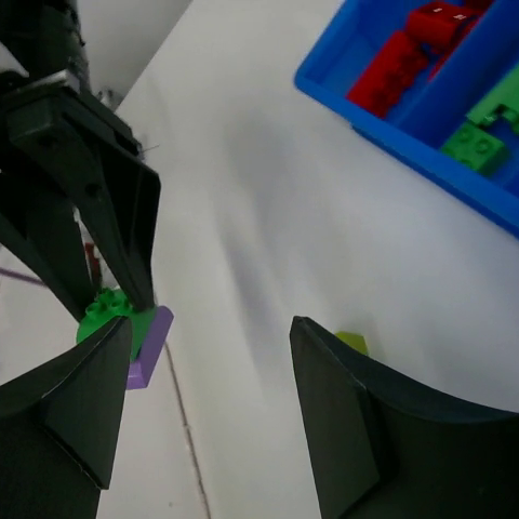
> For someone looking through this camera's viewfinder, is the green brick near (x=476, y=148) on their left or right?
right
> The blue tray near (x=517, y=199) would linger in the frame longest under a pan in which direction, right or left?
right
